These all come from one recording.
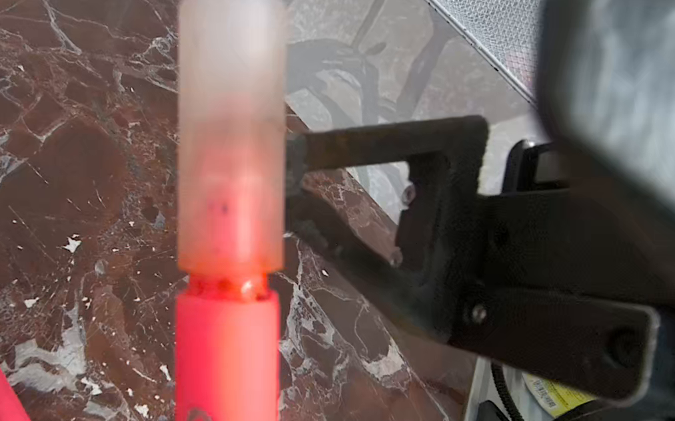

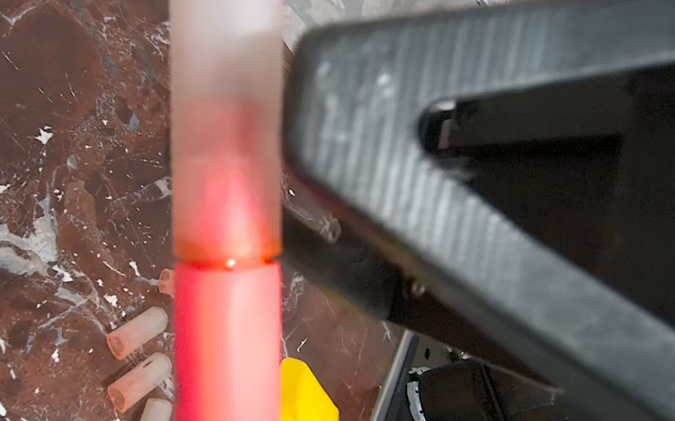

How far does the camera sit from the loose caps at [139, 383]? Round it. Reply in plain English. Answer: The loose caps at [139, 383] sit about 22cm away.
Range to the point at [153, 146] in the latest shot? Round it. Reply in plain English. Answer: 33cm from the camera.
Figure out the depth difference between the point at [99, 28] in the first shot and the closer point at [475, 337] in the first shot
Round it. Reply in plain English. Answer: About 28cm.
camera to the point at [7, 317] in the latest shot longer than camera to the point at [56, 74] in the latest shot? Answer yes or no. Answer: no
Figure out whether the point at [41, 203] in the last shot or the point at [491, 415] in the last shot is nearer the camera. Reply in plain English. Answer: The point at [41, 203] in the last shot is nearer.
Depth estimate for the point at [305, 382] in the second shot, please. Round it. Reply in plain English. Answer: About 33cm.
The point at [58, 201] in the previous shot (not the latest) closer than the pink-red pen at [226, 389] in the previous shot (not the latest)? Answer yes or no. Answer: no
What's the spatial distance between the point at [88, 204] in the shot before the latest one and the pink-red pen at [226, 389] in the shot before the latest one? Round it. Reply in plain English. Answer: Looks like 29cm.
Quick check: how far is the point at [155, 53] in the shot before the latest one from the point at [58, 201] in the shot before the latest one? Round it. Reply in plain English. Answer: That's roughly 25cm.
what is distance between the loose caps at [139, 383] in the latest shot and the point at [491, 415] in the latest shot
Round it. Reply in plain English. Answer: Estimated: 28cm.
